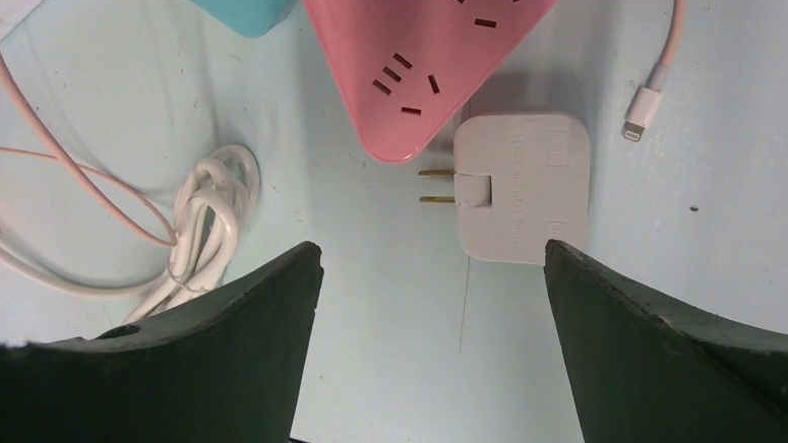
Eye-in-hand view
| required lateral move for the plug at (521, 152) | right |
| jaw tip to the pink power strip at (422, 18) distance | 3.1 inches |
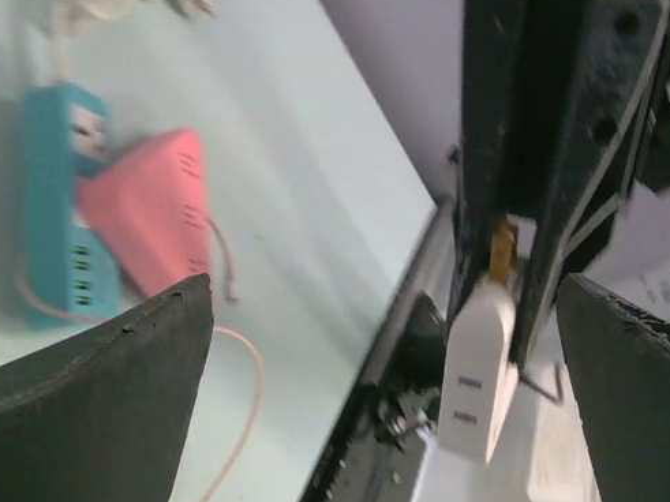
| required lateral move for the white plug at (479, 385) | right |
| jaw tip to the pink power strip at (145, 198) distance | 11.6 inches |
